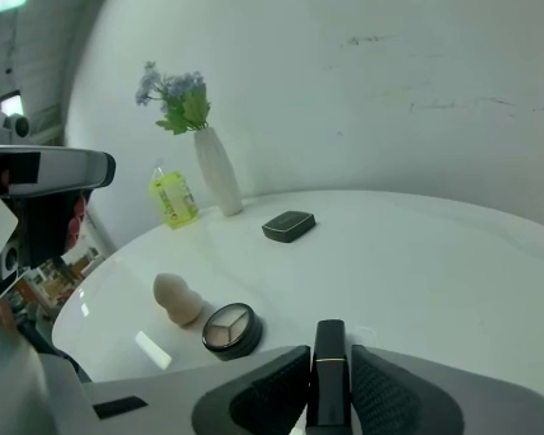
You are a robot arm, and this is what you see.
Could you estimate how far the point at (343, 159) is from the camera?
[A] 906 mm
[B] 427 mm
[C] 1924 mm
[B] 427 mm
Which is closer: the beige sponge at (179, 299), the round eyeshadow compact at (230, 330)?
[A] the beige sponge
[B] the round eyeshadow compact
[B] the round eyeshadow compact
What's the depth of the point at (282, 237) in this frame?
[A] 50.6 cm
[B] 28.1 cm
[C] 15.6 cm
[B] 28.1 cm
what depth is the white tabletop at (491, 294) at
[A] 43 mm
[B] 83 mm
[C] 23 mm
[B] 83 mm
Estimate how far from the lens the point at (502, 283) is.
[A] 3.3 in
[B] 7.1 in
[A] 3.3 in
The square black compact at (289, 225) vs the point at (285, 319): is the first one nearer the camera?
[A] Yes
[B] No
[B] No
